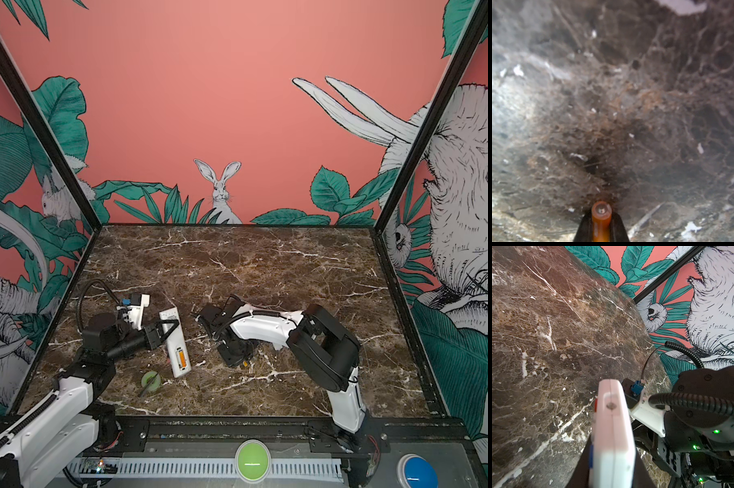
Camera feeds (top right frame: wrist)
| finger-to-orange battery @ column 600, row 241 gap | 0.9 centimeters. |
